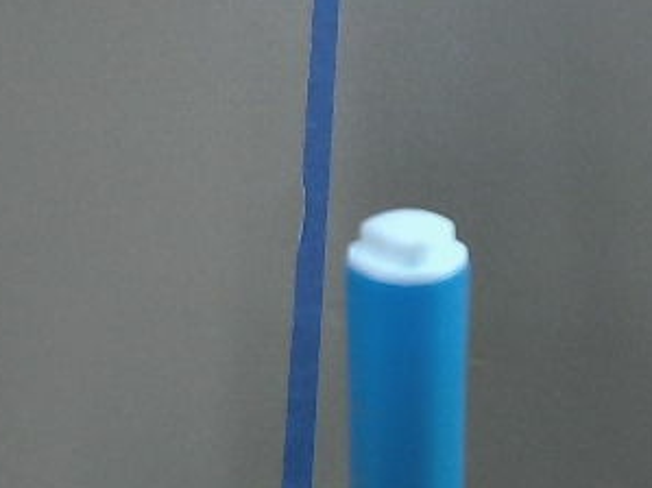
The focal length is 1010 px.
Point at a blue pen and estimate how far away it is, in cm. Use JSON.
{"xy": [406, 262], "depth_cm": 14.0}
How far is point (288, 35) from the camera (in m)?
0.381
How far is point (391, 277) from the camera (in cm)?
14.0
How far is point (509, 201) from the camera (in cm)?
35.6
